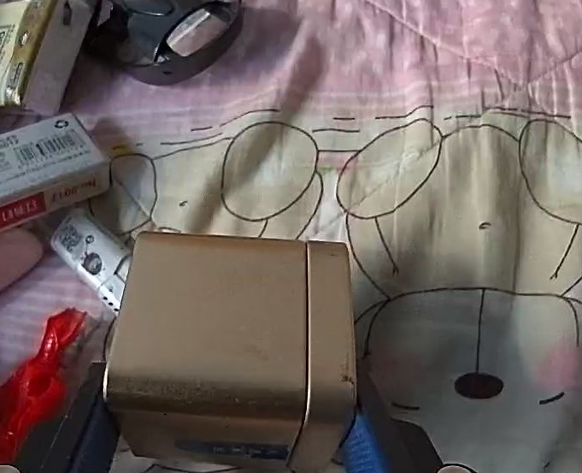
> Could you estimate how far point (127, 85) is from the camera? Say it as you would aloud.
twenty-one centimetres
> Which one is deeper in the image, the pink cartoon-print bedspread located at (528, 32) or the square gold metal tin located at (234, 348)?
the pink cartoon-print bedspread
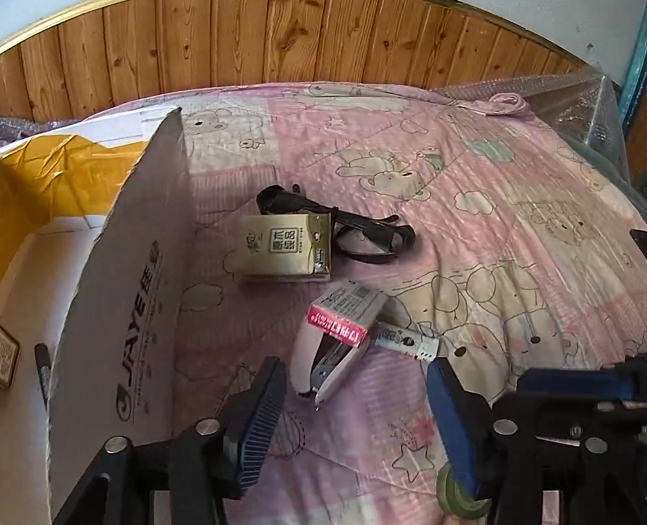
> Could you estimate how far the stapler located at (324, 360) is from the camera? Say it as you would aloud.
twenty centimetres
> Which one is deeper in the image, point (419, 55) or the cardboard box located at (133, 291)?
point (419, 55)
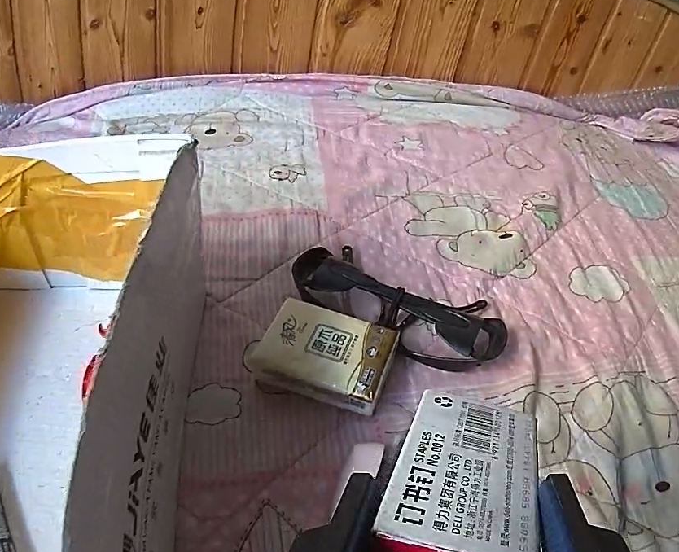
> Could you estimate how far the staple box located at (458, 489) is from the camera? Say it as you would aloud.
eleven centimetres
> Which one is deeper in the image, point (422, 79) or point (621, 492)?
point (422, 79)
